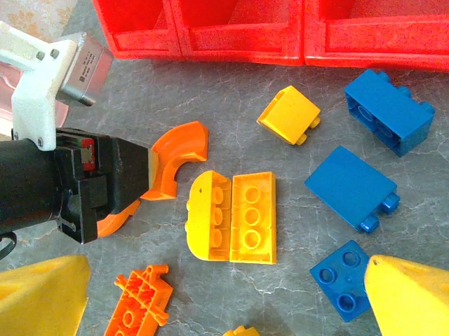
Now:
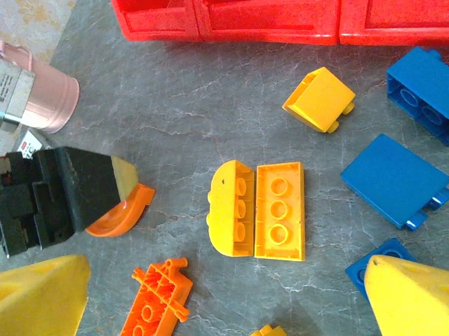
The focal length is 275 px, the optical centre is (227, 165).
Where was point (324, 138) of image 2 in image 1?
[294, 150]
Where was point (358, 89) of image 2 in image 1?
[324, 105]
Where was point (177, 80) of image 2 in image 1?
[162, 95]
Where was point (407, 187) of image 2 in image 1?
[361, 193]
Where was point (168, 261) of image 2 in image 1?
[149, 267]
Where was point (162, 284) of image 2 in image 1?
[143, 290]
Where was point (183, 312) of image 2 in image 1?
[162, 316]
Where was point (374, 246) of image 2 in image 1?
[336, 249]
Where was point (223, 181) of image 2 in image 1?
[200, 190]
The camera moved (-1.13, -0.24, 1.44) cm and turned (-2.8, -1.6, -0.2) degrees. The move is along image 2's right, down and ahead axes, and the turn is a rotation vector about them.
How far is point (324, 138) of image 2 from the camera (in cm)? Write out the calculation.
In image 1: (294, 150)
Lens distortion: small
Without the rotation = (294, 150) rotated by (2.8, 1.6, 0.2) degrees = (303, 137)
Disparity in x = 303 − 324 = -21 px
Pixels from centre = 303 − 227 = 76 px
Depth = (focal length × move right − pixels from centre × move ahead) / disparity = (275 × (-1.13) − 76 × 1.44) / (-21) = (-310.75 − 109.44) / (-21) = -420.19 / (-21) = 20.0 cm
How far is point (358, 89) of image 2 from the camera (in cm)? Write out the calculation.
In image 1: (324, 105)
Lens distortion: small
Without the rotation = (324, 105) rotated by (2.8, 1.6, 0.2) degrees = (334, 90)
Disparity in x = 334 − 358 = -24 px
Pixels from centre = 334 − 227 = 107 px
Depth = (focal length × move right − pixels from centre × move ahead) / disparity = (275 × (-1.13) − 107 × 1.44) / (-24) = (-310.75 − 154.08) / (-24) = -464.83 / (-24) = 19.4 cm
